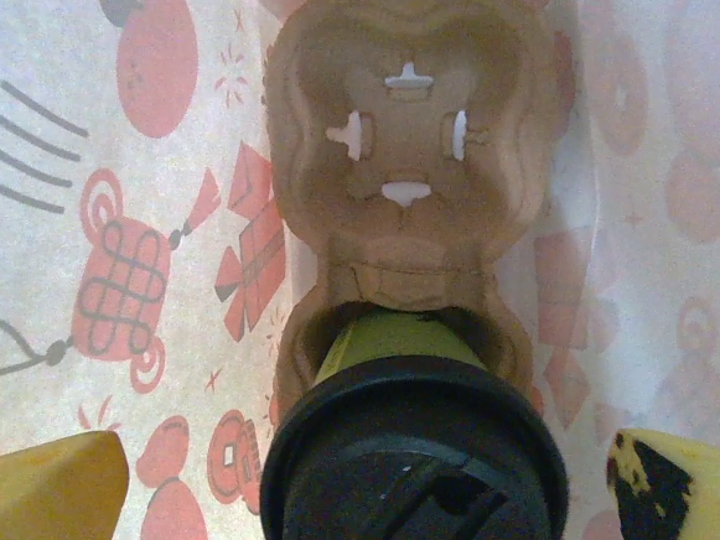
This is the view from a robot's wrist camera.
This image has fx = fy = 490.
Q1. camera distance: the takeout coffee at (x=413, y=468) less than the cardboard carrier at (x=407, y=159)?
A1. Yes.

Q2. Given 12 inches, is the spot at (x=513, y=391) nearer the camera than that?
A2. Yes.

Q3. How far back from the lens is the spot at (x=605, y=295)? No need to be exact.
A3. 6 inches.

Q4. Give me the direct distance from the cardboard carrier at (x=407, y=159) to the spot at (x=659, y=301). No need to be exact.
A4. 5 inches.

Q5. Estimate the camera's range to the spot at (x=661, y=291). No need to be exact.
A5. 5 inches.

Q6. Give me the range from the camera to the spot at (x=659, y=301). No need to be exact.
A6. 5 inches.

